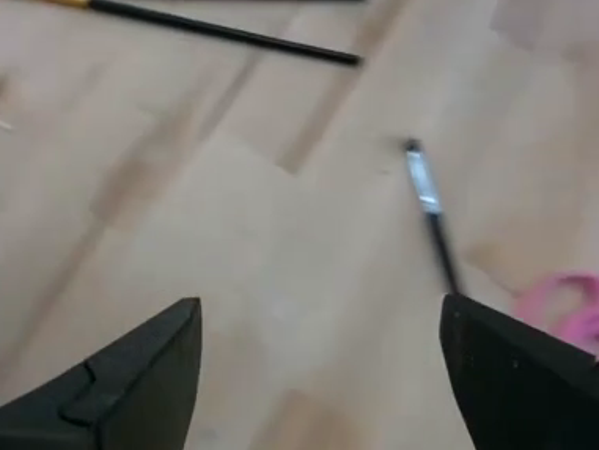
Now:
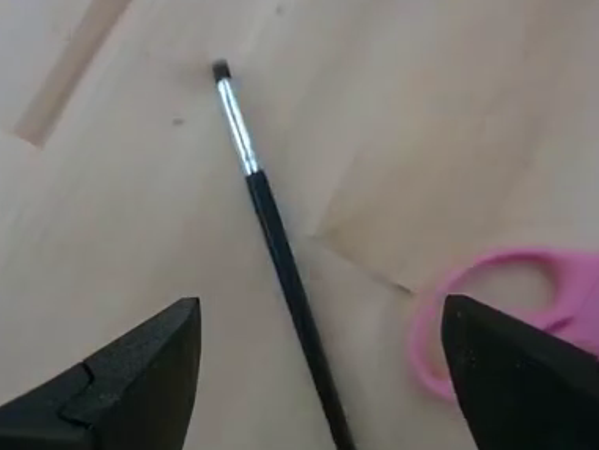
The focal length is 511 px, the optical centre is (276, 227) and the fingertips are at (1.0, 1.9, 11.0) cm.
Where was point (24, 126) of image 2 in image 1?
[283, 161]
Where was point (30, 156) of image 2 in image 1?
[287, 181]
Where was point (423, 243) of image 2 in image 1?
[523, 265]
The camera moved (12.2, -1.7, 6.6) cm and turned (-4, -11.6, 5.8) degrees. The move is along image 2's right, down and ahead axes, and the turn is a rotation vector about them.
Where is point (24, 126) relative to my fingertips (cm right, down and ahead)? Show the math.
In image 1: (283, 161)
Lens distortion: small
Corrected for the turn = (283, 161) rotated by (4, 11.6, -5.8) degrees = (380, 117)
Disparity in x = 380 - 24 = 356 px
Pixels from centre = 380 - 276 = 104 px
Depth = (focal length * move right - pixels from centre * move ahead) / disparity = (511 * 12.2 - 104 * 6.6) / 356 = (6234.2 - 686.4) / 356 = 5547.8 / 356 = 15.6 cm
Right of the camera = (x - centre x) * depth / focal length = (24 - 276) * 15.6 / 511 = -7.7 cm
Down from the camera = (y - centre y) * depth / focal length = (126 - 227) * 15.6 / 511 = -3.1 cm
From the fingertips = (right, down, depth) - fingertips = (-7.7, -3.1, 15.6) - (1.0, 1.9, 11.0) = (-8.7, -5.0, 4.6) cm
If I closed now, would that point be between the fingertips? no
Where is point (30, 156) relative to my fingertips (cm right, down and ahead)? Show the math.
In image 1: (287, 181)
Lens distortion: small
Corrected for the turn = (287, 181) rotated by (4, 11.6, -5.8) degrees = (386, 137)
Disparity in x = 386 - 30 = 356 px
Pixels from centre = 386 - 276 = 110 px
Depth = (focal length * move right - pixels from centre * move ahead) / disparity = (511 * 12.2 - 110 * 6.6) / 356 = (6234.2 - 726) / 356 = 5508.2 / 356 = 15.5 cm
Right of the camera = (x - centre x) * depth / focal length = (30 - 276) * 15.5 / 511 = -7.5 cm
Down from the camera = (y - centre y) * depth / focal length = (156 - 227) * 15.5 / 511 = -2.2 cm
From the fingertips = (right, down, depth) - fingertips = (-7.5, -2.2, 15.5) - (1.0, 1.9, 11.0) = (-8.5, -4.1, 4.5) cm
If I closed now, would that point be between the fingertips? no
